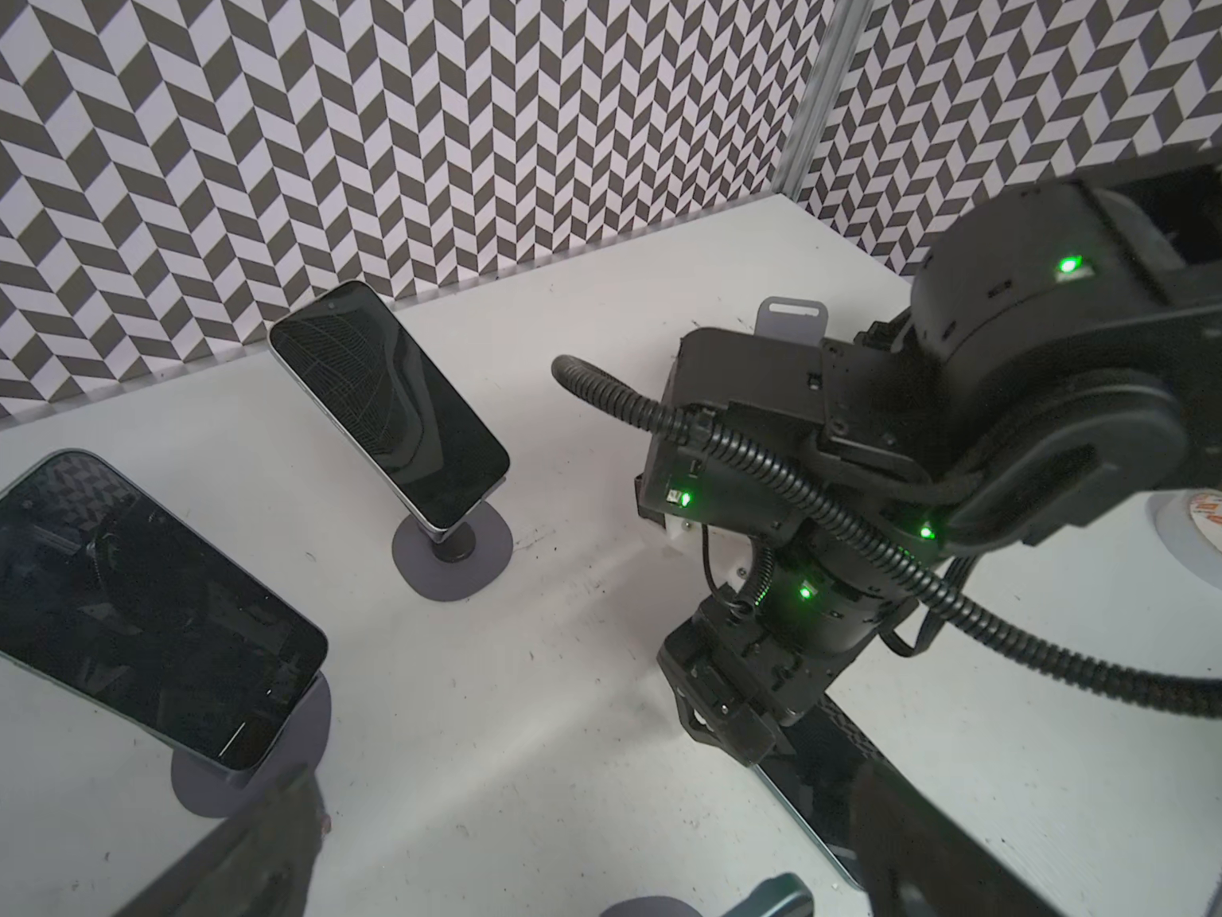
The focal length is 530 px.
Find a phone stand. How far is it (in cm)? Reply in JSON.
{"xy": [446, 570], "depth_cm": 38.6}
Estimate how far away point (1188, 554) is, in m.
0.460
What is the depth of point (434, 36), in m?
0.439
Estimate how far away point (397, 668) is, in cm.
34.5
